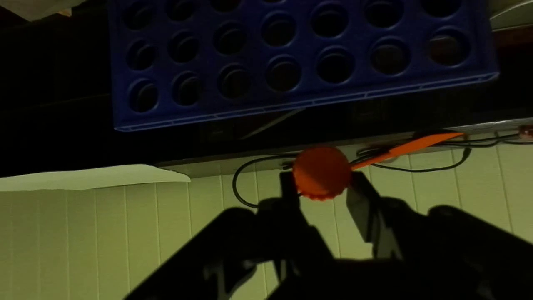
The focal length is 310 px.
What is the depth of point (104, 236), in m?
0.75
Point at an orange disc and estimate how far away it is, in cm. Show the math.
Location: (321, 168)
Edge pixels: (293, 173), (350, 173)
Apparent span = 350 - 293 = 57 px
Physical span ≈ 2.9 cm
Distance from the camera = focal length × physical span / apparent span = 310 × 2.9 / 57 = 15.8 cm
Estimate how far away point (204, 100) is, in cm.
21.2
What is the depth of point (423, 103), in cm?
35.9
